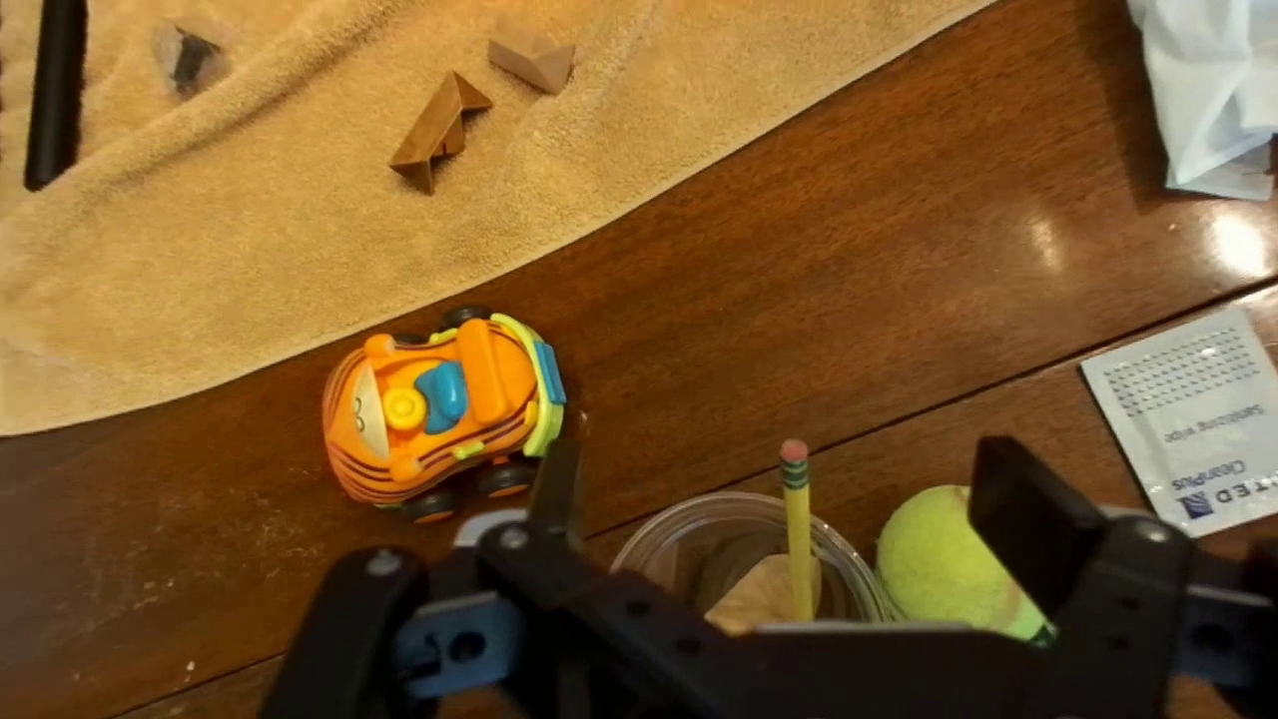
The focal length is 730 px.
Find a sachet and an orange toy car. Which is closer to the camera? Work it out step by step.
Sachet: pixel (1192, 420), depth ≈ 29.5 cm
Orange toy car: pixel (450, 409), depth ≈ 32.8 cm
Comparison: 29.5 < 32.8
Closer: sachet
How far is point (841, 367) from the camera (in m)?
0.343
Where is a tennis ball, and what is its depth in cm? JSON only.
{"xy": [945, 559], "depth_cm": 25.5}
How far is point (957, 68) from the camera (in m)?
0.349
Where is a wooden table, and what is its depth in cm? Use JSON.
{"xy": [798, 280], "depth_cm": 35.6}
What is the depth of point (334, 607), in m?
0.098
